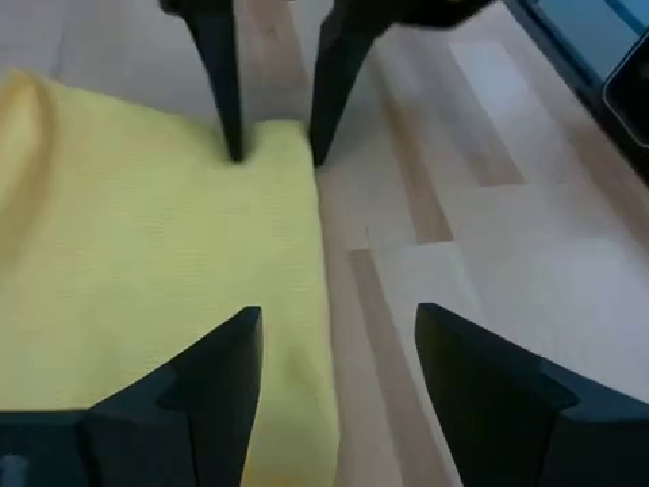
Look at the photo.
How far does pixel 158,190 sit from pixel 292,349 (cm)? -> 8.5 centimeters
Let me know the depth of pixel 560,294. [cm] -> 17.2 centimeters
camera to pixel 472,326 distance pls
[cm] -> 9.2 centimeters
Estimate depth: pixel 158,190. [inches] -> 6.8 inches
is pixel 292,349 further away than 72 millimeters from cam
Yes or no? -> yes
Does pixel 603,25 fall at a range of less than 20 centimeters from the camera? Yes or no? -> no
